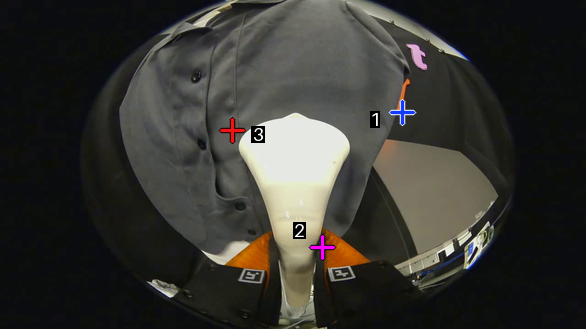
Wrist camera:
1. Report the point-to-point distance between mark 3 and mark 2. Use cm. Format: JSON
{"answer_cm": 16.4}
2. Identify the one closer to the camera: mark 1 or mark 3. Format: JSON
{"answer": "mark 3"}
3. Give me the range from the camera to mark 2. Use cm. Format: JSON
{"answer_cm": 9.9}
